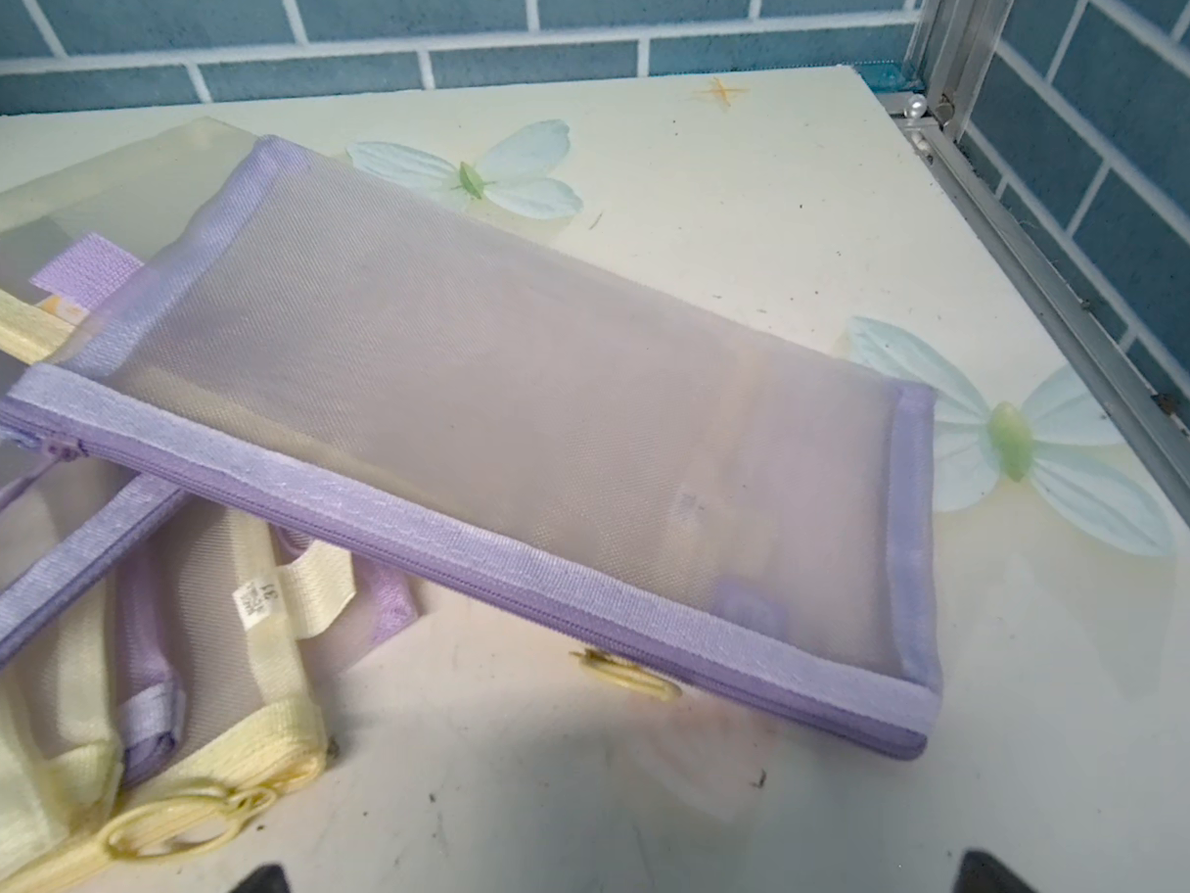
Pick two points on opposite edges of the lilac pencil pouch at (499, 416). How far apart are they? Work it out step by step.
Physical size ≈ 22.5 cm
Edge pixels: (126, 282), (930, 571)
Apparent size = √((930 − 126)² + (571 − 282)²) = 854 px
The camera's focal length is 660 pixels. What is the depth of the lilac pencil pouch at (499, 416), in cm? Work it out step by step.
Distance = focal length × physical size / apparent size = 660 × 22.5 / 854 = 17.4 cm
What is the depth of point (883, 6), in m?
0.37
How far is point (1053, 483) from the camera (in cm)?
21.5
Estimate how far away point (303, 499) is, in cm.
14.8
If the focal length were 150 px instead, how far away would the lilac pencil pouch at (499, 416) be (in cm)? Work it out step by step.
Distance = focal length × physical size / apparent size = 150 × 22.5 / 854 = 4.0 cm
